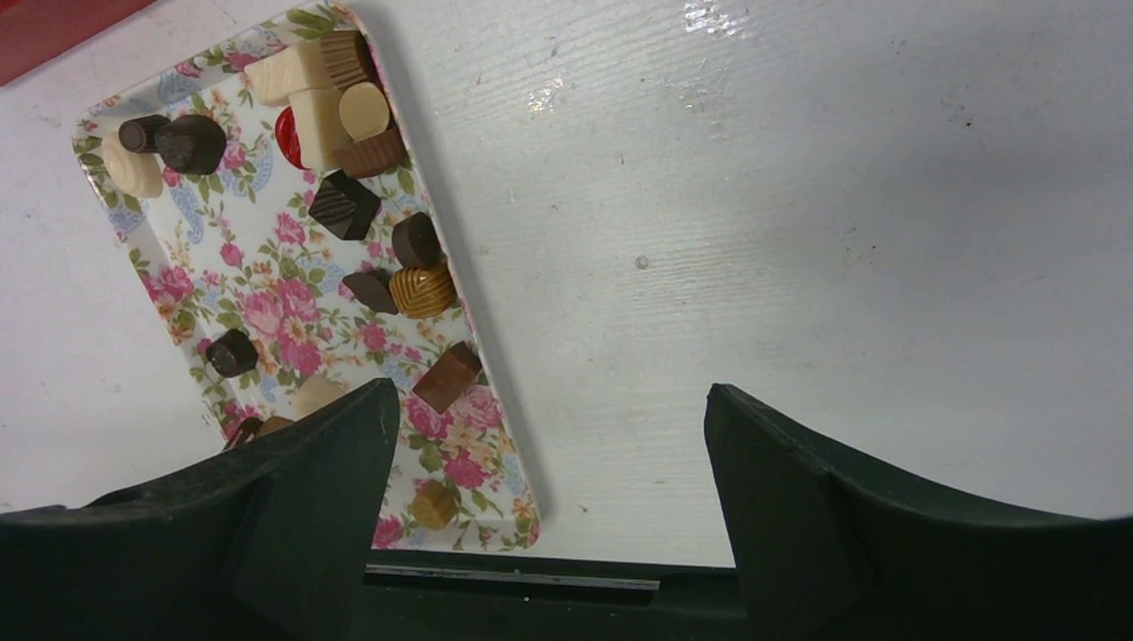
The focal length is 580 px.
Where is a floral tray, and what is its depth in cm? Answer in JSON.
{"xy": [267, 314], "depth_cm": 34.2}
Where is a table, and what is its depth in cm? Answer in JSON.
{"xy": [829, 241], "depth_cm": 23.2}
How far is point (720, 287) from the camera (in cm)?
25.4
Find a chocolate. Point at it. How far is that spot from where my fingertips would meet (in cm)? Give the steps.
Where the fingertips would meet: at (550, 391), depth ~ 14.9 cm
Chocolate: at (345, 203), depth ~ 27.7 cm
Forward = object depth - fingertip depth = 27.7 - 14.9 = 12.8 cm
Right of the fingertips ~ -10.1 cm
Down from the fingertips ~ -7.4 cm
Total distance = sqrt(forward**2 + right**2 + down**2) = sqrt(12.8**2 + (-10.1)**2 + (-7.4)**2) = 17.9 cm
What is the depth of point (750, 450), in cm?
11.4
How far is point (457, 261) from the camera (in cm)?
28.8
